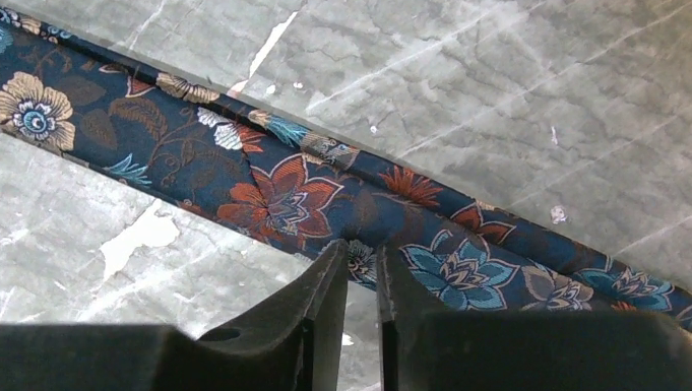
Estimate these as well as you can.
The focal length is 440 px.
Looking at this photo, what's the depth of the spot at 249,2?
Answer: The spot at 249,2 sits 0.141 metres from the camera.
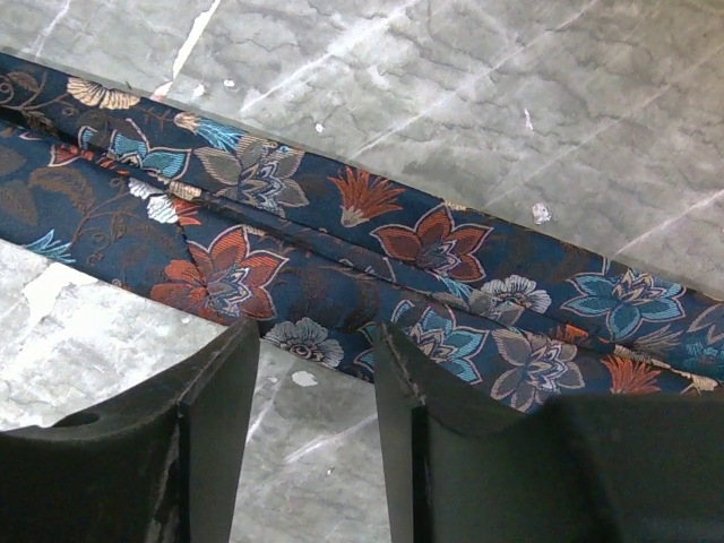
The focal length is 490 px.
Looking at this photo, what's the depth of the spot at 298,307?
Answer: The spot at 298,307 sits 0.144 metres from the camera.
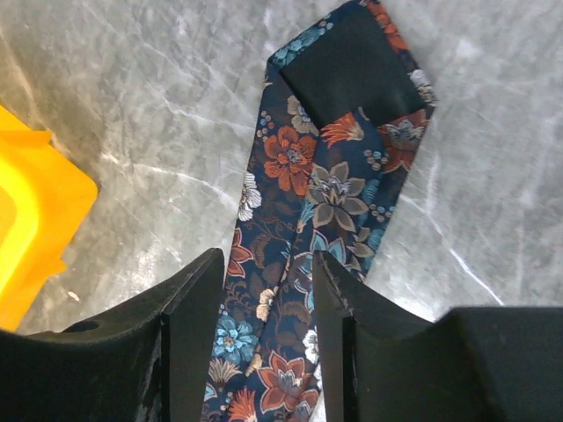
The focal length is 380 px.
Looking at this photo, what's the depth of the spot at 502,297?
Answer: The spot at 502,297 sits 0.190 metres from the camera.
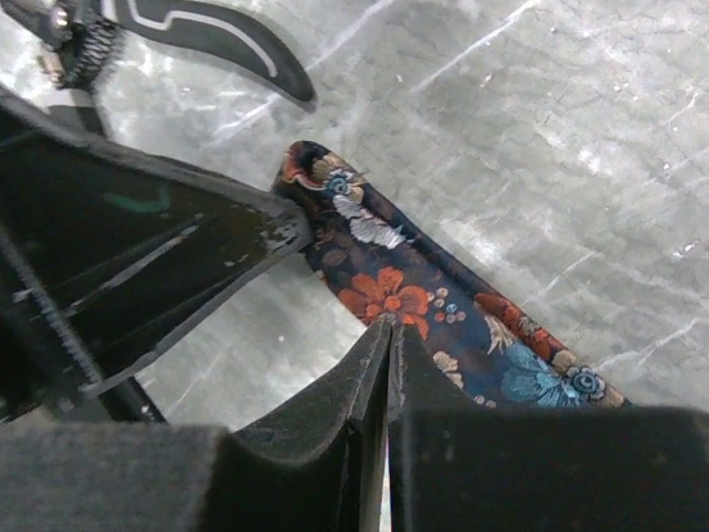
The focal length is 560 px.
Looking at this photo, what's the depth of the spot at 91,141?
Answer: The spot at 91,141 sits 0.139 metres from the camera.
